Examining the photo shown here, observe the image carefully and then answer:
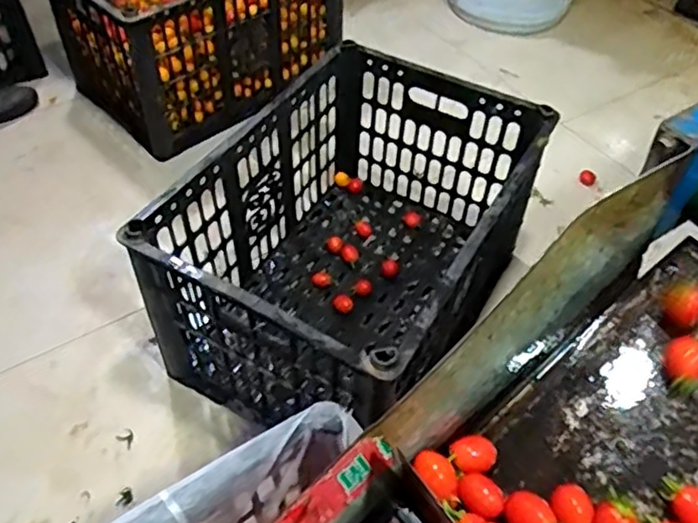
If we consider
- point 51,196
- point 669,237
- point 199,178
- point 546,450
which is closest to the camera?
point 546,450

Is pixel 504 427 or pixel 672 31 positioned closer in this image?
pixel 504 427

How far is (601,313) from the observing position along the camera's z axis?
1.451ft

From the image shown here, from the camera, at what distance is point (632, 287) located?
17.62 inches

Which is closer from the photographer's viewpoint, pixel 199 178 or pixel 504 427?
pixel 504 427

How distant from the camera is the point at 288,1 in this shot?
1174 millimetres

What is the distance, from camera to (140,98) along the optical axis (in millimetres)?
1158

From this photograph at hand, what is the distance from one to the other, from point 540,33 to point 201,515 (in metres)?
1.462

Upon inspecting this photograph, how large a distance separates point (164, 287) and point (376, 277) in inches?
13.84

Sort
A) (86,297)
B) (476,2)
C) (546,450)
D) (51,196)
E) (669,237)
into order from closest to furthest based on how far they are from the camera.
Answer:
(546,450), (669,237), (86,297), (51,196), (476,2)

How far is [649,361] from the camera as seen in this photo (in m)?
0.422

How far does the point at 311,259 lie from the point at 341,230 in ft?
0.265

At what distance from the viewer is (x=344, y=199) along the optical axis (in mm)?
1085

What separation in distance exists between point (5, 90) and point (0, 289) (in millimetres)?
449

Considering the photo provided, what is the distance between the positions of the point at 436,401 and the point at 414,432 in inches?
0.88

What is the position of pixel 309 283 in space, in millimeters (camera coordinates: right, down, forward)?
(-61, 34, 984)

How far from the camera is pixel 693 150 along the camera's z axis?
37.9cm

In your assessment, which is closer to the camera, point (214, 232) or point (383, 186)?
point (214, 232)

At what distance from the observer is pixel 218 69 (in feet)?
3.817

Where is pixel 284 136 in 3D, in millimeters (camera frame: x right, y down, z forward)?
(-92, -180, 892)

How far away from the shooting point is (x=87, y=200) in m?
1.202

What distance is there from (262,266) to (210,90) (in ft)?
1.323

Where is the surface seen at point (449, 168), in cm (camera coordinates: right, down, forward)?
(16.0, -14.9, 100.0)
